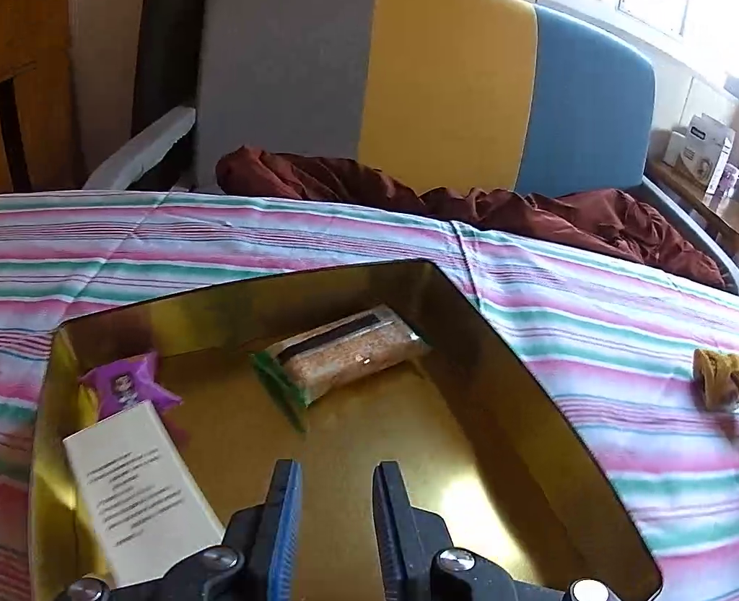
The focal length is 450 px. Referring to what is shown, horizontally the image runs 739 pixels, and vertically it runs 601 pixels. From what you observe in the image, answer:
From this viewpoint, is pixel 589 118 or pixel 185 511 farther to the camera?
pixel 589 118

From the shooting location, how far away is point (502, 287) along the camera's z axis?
432mm

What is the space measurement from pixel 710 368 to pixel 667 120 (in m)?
1.320

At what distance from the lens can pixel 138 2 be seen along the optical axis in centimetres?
92.1

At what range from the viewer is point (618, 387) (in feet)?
1.091

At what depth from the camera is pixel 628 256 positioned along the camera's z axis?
563mm

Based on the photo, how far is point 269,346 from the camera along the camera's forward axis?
0.310 m

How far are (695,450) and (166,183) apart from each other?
0.986 meters

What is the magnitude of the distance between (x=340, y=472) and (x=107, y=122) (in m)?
1.350

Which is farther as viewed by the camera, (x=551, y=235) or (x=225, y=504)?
(x=551, y=235)

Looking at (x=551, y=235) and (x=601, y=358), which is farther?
(x=551, y=235)

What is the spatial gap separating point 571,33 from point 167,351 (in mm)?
1101

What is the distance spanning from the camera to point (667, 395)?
1.110 feet

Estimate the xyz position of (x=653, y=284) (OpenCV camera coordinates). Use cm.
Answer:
(38.1, -3.3, 50.8)

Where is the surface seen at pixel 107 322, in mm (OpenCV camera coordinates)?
(-170, 10, 253)

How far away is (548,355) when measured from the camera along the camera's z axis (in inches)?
13.86

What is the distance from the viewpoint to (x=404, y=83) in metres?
0.893

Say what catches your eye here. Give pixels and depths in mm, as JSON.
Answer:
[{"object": "white box", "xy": [135, 487], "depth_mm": 159}]
